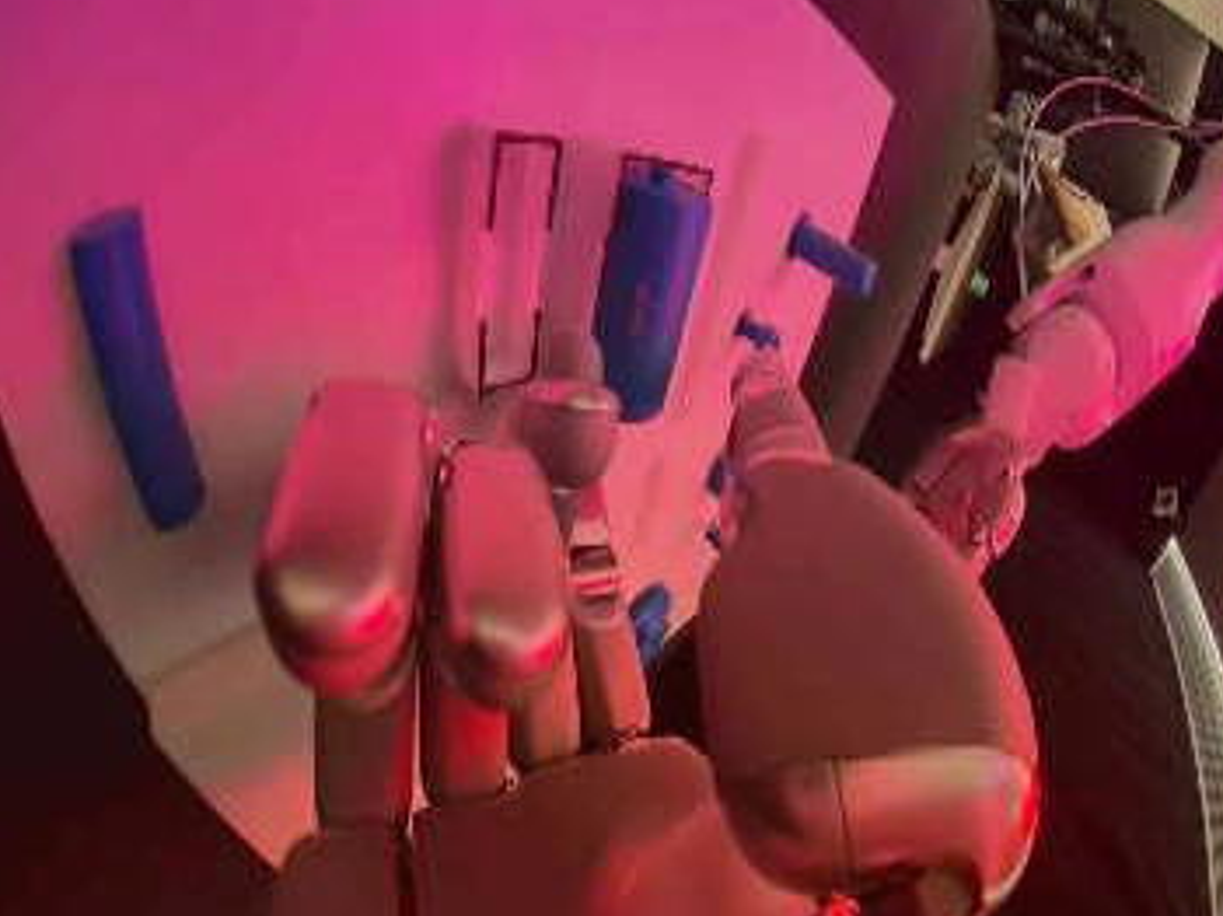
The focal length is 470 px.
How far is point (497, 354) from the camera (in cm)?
12.6
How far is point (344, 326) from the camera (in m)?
0.10
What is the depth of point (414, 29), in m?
0.07
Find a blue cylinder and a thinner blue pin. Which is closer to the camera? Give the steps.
Blue cylinder: at (662, 229), depth ≈ 12.0 cm
Thinner blue pin: at (812, 246), depth ≈ 21.3 cm
Comparison: 12.0 < 21.3
Closer: blue cylinder
